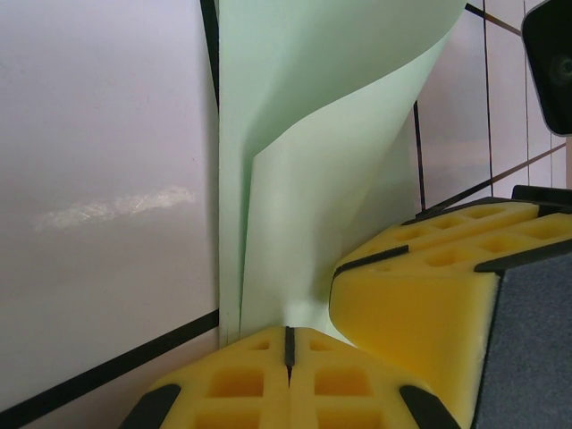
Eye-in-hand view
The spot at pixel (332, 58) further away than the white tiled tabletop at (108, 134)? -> Yes.
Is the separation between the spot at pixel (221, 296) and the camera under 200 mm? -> Yes.
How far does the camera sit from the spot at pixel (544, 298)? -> 71 mm.
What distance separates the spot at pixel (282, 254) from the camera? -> 93 mm.
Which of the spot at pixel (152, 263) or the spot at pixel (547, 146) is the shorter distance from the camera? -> The spot at pixel (152, 263).
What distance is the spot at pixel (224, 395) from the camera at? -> 73 mm.
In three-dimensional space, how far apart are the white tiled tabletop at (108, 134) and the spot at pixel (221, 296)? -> 43 mm.
